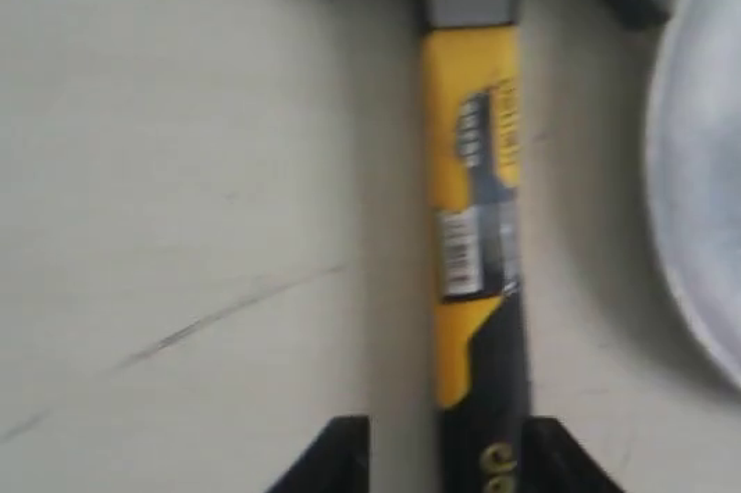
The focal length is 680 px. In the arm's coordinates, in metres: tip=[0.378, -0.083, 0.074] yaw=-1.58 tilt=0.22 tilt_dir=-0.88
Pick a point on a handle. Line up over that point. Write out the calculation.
Handle: pixel (470, 68)
Going straight down, the gripper lands at: (395, 323)
Gap right in the image ≈ 0.019 m
Gap up in the image ≈ 0.074 m
Image right, in the arm's axes = (cos(yaw), sin(yaw)) = (cos(-1.58), sin(-1.58)) = (-0.009, -1.000)
Image up, in the arm's axes = (-sin(yaw), cos(yaw)) = (1.000, -0.009)
Move = gap right * image right + gap up * image up = 0.019 * (-0.009, -1.000) + 0.074 * (1.000, -0.009) = (0.074, -0.020) m
New position = tip + move = (0.378, -0.083) + (0.074, -0.020) = (0.452, -0.103) m
Length of the move = sqrt(0.074^2 + (-0.020)^2) = 0.077 m
Already lined up (within 0.02 m)? 0.077 >= 0.02, so no
